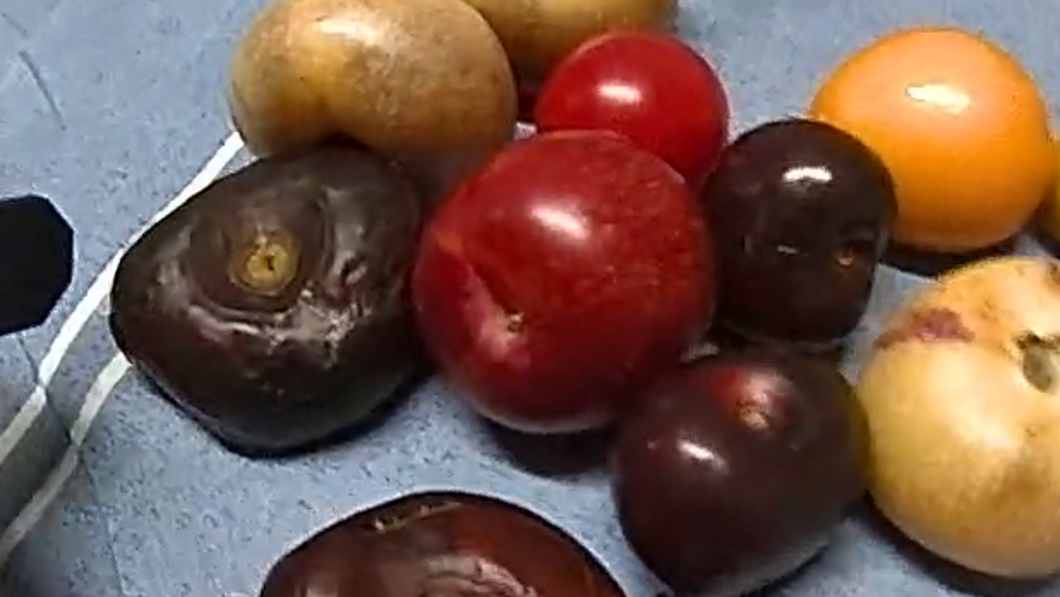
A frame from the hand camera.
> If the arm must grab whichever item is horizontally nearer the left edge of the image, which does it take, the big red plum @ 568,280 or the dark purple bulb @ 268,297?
The dark purple bulb
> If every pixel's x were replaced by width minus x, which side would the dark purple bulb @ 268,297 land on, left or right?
Right
